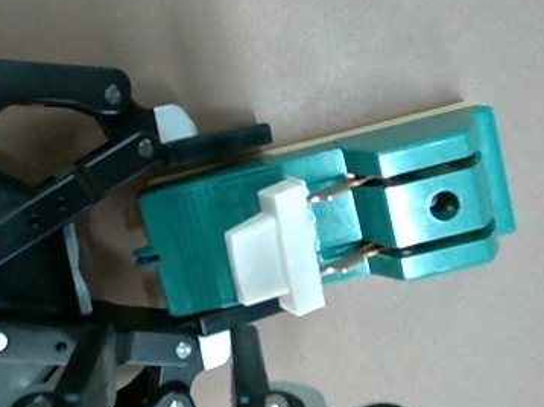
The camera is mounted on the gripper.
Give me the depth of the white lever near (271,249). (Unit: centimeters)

16.9 cm.

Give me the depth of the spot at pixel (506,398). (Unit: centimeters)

24.5 cm.

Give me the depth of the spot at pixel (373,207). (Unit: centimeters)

18.2 cm.

